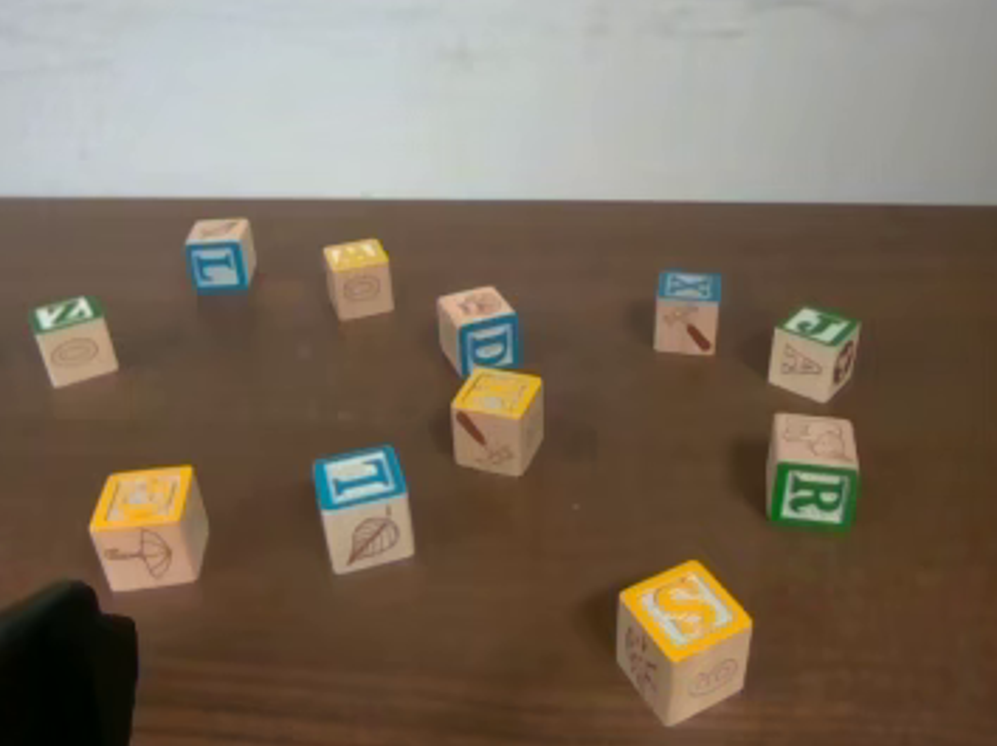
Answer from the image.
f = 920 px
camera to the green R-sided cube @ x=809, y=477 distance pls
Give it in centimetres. About 34cm.
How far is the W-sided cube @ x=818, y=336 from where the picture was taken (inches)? About 16in.
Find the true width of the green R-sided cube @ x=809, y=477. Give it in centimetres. About 3cm.
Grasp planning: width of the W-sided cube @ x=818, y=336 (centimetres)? About 4cm.
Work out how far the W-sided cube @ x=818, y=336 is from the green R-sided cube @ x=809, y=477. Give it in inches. About 4in.
